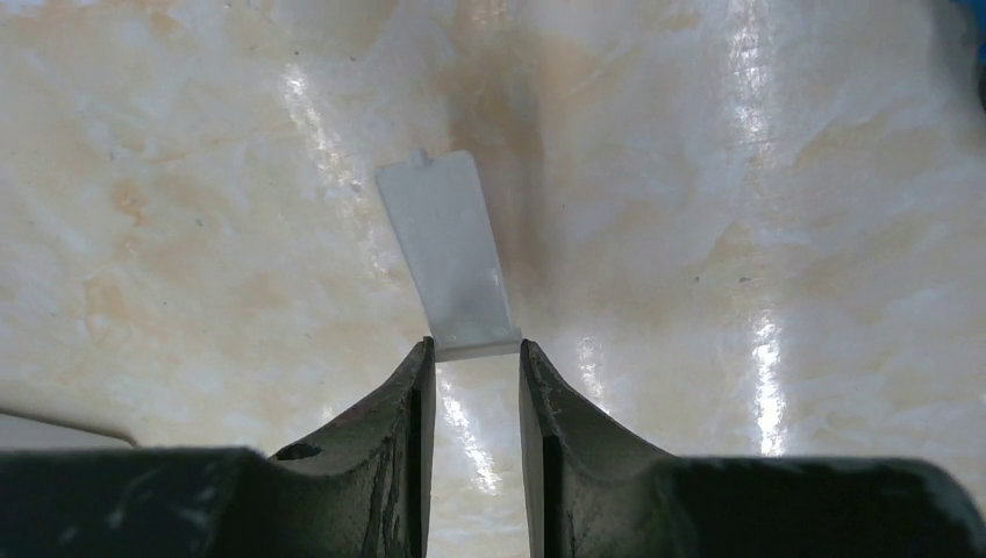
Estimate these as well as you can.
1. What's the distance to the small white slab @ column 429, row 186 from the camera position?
Approximately 4.4 inches
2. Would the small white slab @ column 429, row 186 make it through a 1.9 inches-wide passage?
Yes
